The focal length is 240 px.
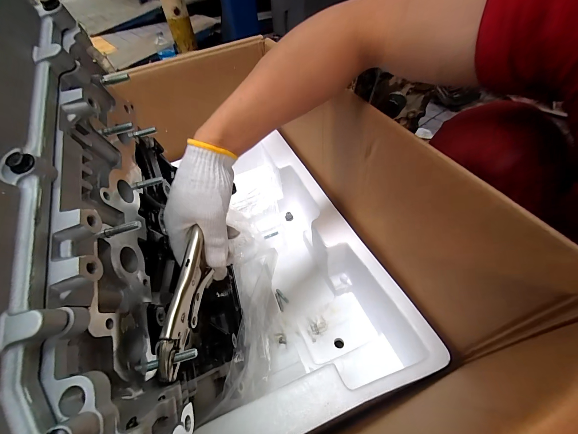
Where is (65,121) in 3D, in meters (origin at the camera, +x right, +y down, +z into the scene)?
(-0.171, -0.073, 0.187)

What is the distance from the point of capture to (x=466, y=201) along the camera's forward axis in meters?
0.24

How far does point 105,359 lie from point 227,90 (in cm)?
68.9

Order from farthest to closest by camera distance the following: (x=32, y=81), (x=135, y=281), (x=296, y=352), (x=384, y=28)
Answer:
(x=296, y=352), (x=384, y=28), (x=135, y=281), (x=32, y=81)

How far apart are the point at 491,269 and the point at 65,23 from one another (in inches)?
17.66

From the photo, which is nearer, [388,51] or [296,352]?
[388,51]

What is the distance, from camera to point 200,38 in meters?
2.12

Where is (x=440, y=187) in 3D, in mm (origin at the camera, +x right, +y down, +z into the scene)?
(165, -32, 266)

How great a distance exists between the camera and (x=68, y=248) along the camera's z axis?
152 millimetres

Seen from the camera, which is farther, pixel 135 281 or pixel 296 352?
pixel 296 352

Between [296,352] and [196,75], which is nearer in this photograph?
[296,352]

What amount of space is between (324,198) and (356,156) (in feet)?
0.52

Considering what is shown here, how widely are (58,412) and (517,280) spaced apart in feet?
1.09

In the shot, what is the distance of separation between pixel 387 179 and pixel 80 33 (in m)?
0.36

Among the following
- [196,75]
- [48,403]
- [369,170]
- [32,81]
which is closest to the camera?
[48,403]

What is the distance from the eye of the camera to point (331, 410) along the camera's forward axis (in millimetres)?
309

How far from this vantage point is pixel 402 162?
30.5 cm

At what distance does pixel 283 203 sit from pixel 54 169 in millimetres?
593

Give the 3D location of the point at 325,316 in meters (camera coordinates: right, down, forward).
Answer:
(0.080, 0.222, 0.543)

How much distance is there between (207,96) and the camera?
68.5cm

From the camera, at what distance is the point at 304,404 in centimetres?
31.6

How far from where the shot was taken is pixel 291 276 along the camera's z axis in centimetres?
63.2

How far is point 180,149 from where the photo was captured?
0.76m
